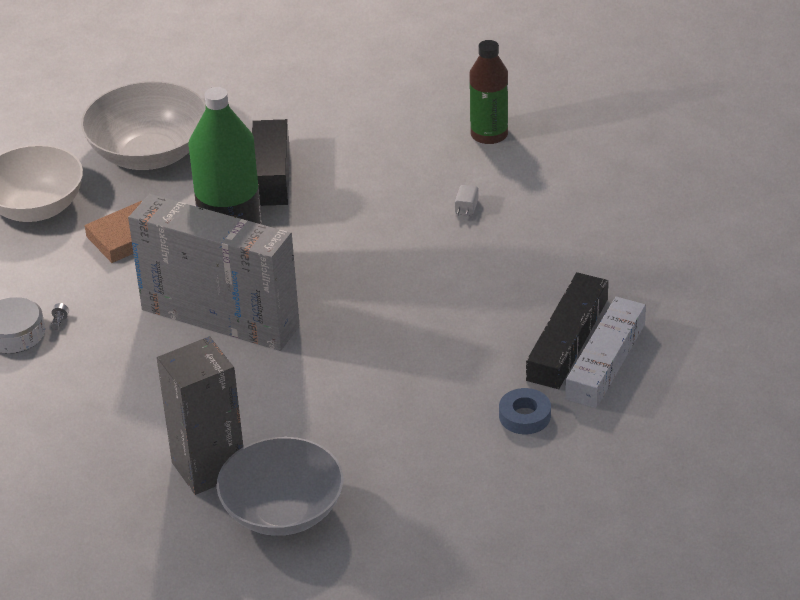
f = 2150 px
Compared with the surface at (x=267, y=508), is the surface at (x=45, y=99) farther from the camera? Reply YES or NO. YES
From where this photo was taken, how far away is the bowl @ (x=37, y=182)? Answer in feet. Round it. 11
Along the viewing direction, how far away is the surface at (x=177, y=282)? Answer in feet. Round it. 10
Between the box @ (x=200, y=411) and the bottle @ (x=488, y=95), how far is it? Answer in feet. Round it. 3
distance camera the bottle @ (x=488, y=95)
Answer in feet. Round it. 10
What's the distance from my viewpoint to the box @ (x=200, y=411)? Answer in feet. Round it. 9
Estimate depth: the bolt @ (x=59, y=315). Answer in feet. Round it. 10
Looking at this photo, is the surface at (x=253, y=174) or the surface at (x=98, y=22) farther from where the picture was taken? surface at (x=98, y=22)
